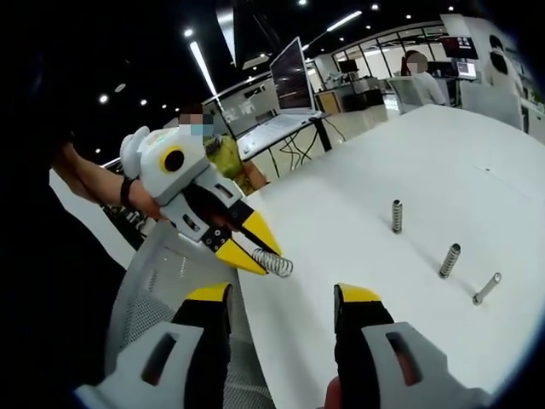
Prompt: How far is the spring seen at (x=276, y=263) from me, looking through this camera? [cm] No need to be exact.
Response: 15 cm

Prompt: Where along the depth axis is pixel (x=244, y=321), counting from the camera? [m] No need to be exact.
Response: 0.26 m

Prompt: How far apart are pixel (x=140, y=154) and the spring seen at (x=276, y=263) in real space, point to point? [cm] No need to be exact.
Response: 16 cm

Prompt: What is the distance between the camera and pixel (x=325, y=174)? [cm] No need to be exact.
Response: 47 cm

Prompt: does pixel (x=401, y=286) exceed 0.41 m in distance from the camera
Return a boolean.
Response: False

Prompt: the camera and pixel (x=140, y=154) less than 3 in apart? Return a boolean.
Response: False

